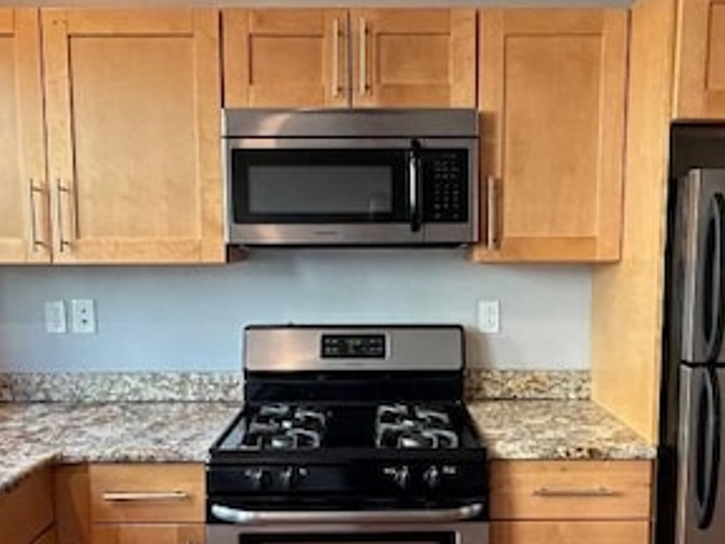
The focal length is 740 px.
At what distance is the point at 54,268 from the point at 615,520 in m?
2.04

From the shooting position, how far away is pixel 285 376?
2.57 meters

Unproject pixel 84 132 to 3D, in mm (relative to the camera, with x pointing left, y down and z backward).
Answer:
(854, -424, -2354)

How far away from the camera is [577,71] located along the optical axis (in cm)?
228

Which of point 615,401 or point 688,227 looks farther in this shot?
point 615,401

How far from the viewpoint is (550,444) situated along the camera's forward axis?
6.74 ft

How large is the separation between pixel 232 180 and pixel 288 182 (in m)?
0.17

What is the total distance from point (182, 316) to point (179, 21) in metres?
0.98

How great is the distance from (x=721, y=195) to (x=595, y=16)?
739 mm

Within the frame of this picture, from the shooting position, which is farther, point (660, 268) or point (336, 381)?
point (336, 381)

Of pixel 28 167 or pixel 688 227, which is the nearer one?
pixel 688 227

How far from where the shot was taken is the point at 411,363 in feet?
8.42

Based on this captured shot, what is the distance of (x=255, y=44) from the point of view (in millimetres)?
2307

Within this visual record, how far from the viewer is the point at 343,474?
1.94 m

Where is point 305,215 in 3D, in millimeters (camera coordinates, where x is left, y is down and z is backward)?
(170, -167, -2288)

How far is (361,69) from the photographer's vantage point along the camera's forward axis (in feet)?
7.47

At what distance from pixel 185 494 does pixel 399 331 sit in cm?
92

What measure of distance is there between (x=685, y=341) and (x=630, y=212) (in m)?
0.48

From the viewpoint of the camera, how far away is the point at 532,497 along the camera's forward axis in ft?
6.59

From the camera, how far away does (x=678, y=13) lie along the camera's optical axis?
1987 mm

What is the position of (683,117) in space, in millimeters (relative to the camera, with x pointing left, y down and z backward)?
(-871, -414, -2002)
